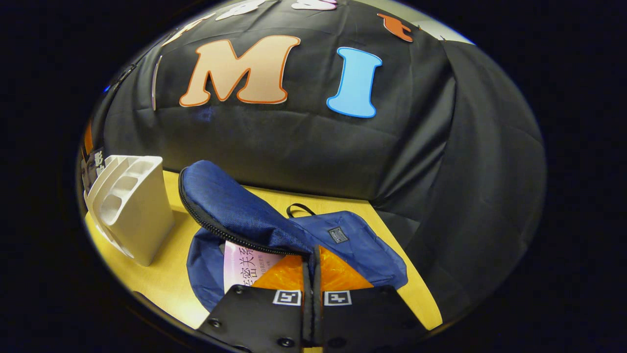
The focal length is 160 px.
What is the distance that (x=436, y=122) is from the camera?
0.451 metres

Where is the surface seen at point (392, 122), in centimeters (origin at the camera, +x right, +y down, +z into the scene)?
(26.6, -22.5, 45.4)

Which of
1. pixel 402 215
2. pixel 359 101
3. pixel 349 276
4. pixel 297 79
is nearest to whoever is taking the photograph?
pixel 349 276

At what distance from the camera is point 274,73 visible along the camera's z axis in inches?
13.76

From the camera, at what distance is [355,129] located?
0.459 metres

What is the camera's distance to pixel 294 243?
0.110m

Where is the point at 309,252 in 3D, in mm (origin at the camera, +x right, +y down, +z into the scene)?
(-3, 63, 111)

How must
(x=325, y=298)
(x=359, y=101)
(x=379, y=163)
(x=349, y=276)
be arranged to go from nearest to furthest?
1. (x=325, y=298)
2. (x=349, y=276)
3. (x=359, y=101)
4. (x=379, y=163)

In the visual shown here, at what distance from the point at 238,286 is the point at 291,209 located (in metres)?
0.423

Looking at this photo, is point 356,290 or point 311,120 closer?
point 356,290

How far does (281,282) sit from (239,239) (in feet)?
0.145

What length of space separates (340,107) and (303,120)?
12.2 centimetres

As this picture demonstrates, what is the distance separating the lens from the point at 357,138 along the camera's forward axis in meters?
0.473

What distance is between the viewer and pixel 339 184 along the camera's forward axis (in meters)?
0.546

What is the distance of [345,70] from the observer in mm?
369

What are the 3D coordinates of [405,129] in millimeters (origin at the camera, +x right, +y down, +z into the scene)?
(330, -209, 467)

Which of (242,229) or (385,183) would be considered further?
(385,183)

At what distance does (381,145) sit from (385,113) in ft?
0.414

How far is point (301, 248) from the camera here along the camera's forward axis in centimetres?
11.1

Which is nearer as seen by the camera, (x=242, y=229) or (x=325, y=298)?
(x=325, y=298)

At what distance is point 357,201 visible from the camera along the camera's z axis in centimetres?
58.2

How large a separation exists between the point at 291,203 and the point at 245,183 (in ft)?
0.618

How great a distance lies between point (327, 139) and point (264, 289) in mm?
461
